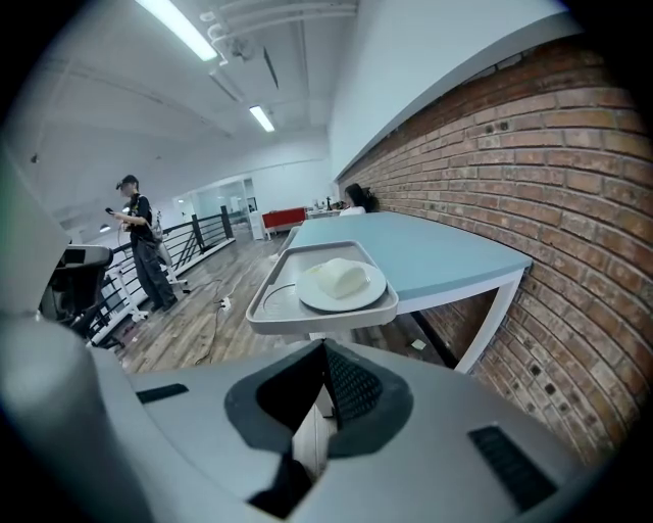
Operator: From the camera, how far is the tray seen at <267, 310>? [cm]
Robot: ~23.4 centimetres
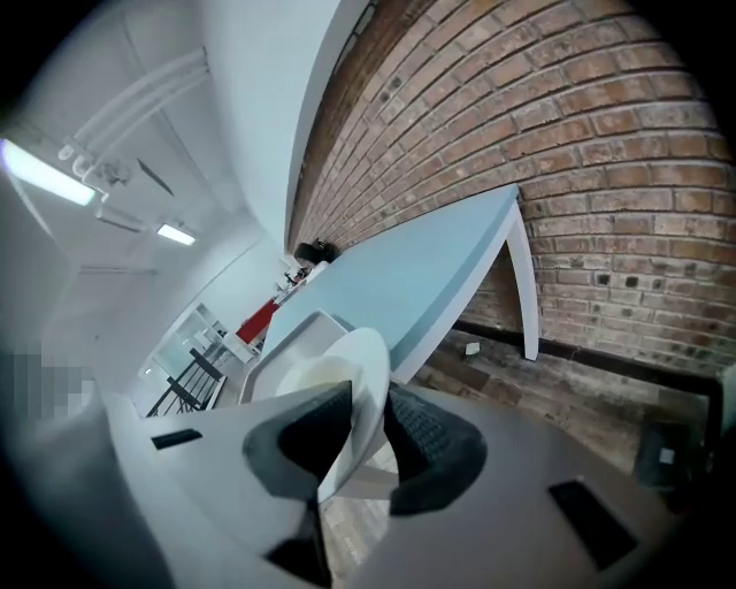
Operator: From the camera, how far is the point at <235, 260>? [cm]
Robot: ~360.4 centimetres
